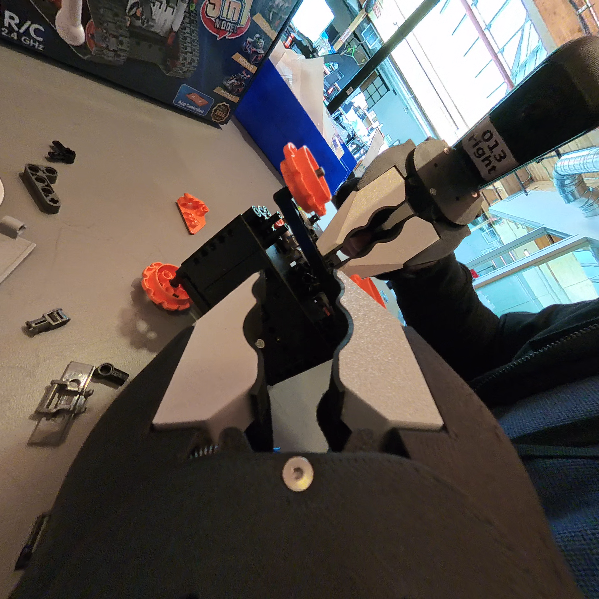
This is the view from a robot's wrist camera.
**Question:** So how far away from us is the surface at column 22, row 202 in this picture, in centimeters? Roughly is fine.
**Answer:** The surface at column 22, row 202 sits about 15 centimeters away.

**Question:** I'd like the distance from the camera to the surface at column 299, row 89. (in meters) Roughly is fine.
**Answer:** Looks like 0.41 meters.

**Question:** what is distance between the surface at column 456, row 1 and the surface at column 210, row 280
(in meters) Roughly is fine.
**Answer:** I get 6.66 meters.

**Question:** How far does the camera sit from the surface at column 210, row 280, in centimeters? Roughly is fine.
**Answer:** Close to 16 centimeters.

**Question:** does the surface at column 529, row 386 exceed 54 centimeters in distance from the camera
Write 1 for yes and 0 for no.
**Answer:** 0

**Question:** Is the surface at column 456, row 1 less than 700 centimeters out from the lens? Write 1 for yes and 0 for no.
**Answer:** 1

